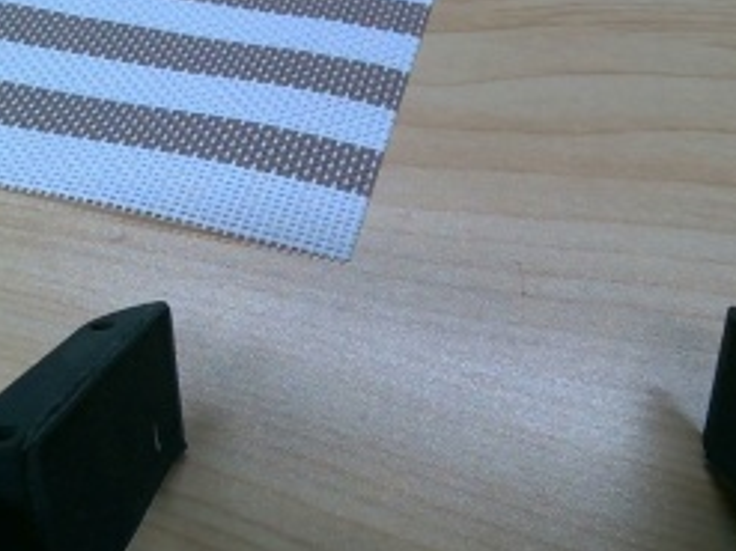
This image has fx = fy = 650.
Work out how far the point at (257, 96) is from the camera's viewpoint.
13.7 centimeters
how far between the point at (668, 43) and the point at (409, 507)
11.7 centimeters
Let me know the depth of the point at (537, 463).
9.8 centimeters
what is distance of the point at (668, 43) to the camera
14.4 centimeters
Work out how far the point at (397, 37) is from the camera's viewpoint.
14.6 centimeters
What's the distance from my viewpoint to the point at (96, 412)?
6.8 centimeters
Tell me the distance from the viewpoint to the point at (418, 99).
13.6 centimeters
